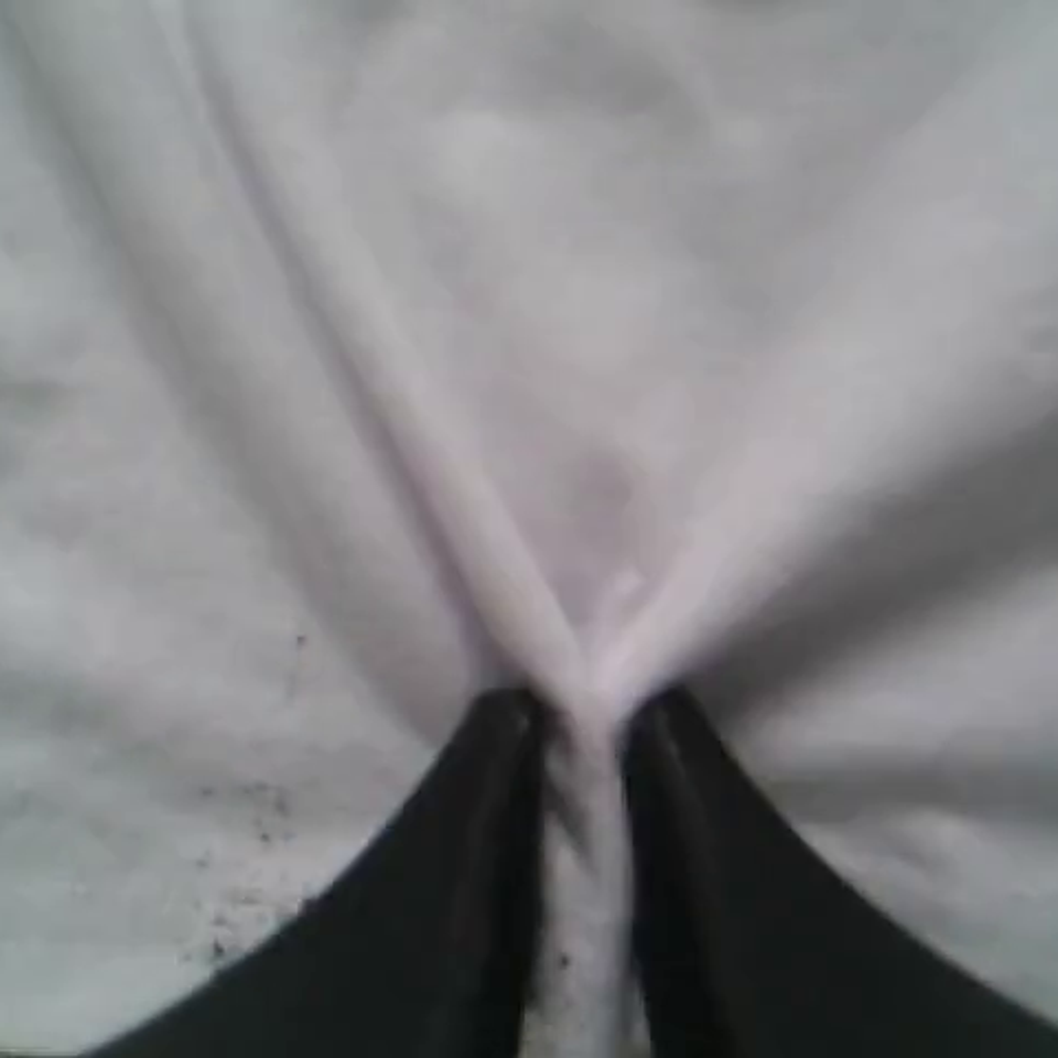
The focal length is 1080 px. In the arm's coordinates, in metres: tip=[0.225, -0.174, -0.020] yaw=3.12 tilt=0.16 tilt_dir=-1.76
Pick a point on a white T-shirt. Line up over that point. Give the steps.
White T-shirt: at (602, 331)
Spot straight below the gripper: (590, 769)
Error right in the image ≈ 0.002 m
Error up in the image ≈ 0.048 m
Image right, in the arm's axes = (cos(yaw), sin(yaw)) = (cos(3.12), sin(3.12)) = (-1.000, 0.022)
Image up, in the arm's axes = (-sin(yaw), cos(yaw)) = (-0.022, -1.000)
Move = error right × image right + error up × image up = 0.002 × (-1.000, 0.022) + 0.048 × (-0.022, -1.000) = (-0.003, -0.048) m
New position = tip + move = (0.225, -0.174) + (-0.003, -0.048) = (0.222, -0.222) m
Distance to move = √((-0.003)² + (-0.048)²) = 0.048 m
Already lined up (within 0.02 m)? 0.048 ≥ 0.02, so no
